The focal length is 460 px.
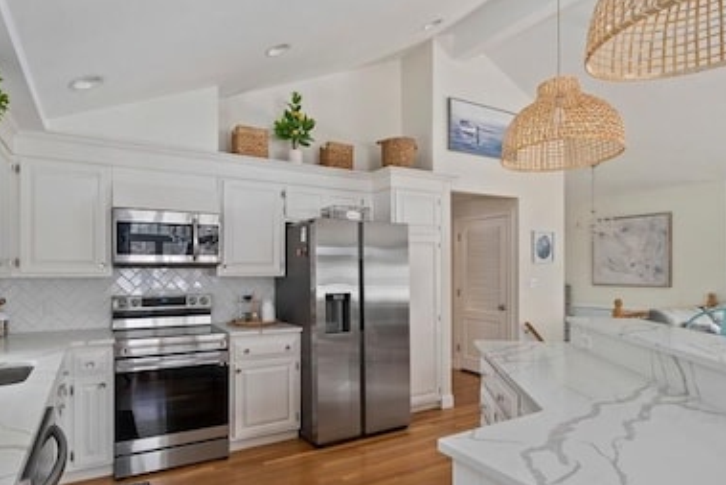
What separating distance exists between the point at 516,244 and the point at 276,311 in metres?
2.89

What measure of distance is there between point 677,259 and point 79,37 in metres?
7.19

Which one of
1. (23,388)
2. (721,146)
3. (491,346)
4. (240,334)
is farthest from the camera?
(721,146)

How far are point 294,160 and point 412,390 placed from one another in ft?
7.54

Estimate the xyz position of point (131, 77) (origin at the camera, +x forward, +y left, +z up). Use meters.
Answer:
(2.66, 1.40, 0.98)

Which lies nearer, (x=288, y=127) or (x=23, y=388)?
(x=23, y=388)

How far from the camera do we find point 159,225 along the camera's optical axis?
3.11 meters

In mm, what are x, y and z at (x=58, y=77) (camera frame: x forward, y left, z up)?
(2355, 1654, 882)

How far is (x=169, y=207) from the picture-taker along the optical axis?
10.5 feet

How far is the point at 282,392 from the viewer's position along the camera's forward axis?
3.40 meters

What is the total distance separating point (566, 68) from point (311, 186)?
311 centimetres

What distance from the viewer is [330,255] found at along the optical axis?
3.47m

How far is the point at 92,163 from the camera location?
296 centimetres

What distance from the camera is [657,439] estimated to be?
1.30m

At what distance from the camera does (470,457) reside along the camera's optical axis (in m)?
1.13

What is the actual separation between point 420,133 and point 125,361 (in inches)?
132

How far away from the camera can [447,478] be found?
116 inches

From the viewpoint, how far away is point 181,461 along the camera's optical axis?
2.89m

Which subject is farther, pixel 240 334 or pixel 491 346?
pixel 240 334

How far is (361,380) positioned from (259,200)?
165cm

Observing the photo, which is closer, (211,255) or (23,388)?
(23,388)

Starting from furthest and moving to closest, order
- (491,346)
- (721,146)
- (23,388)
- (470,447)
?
1. (721,146)
2. (491,346)
3. (23,388)
4. (470,447)

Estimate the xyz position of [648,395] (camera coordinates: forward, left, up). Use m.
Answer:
(1.74, -1.01, -0.56)
